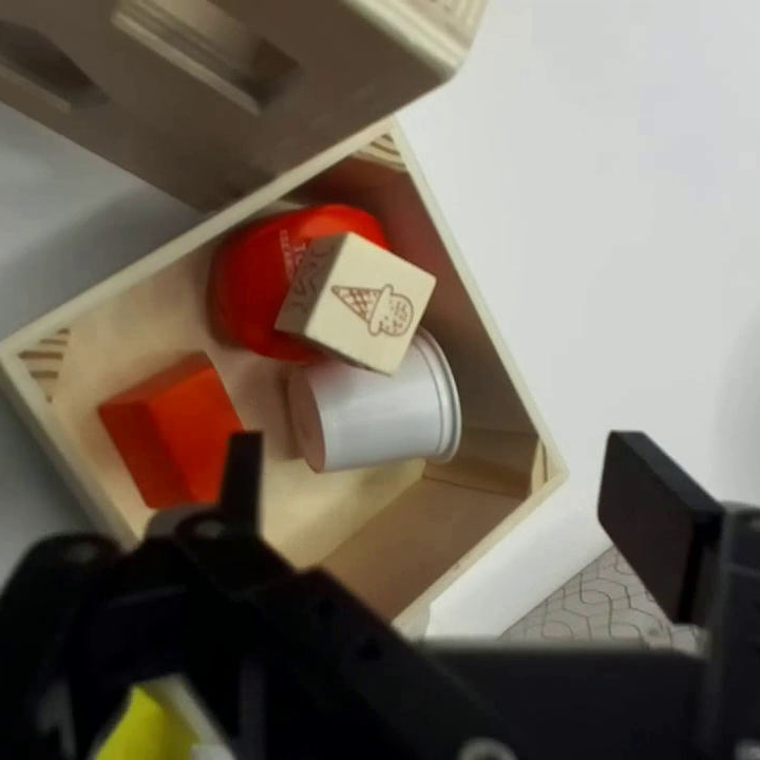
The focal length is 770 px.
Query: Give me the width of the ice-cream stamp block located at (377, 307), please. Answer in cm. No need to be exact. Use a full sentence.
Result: A gripper closing on the ice-cream stamp block located at (377, 307) needs an opening of about 4 cm.
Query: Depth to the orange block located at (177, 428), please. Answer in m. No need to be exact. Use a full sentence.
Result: The z-distance from the camera to the orange block located at (177, 428) is 0.23 m.
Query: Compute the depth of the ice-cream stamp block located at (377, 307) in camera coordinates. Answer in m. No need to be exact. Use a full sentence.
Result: The camera sees the ice-cream stamp block located at (377, 307) at a depth of 0.23 m.
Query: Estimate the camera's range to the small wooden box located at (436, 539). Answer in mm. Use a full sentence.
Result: The estimated depth of the small wooden box located at (436, 539) from the camera is 268 mm.
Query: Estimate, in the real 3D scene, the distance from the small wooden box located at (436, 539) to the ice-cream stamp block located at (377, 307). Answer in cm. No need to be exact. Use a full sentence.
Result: The direct distance between the small wooden box located at (436, 539) and the ice-cream stamp block located at (377, 307) works out to 9 cm.
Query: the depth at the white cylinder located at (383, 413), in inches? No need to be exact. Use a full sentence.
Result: The white cylinder located at (383, 413) lies at roughly 10 in from the camera.
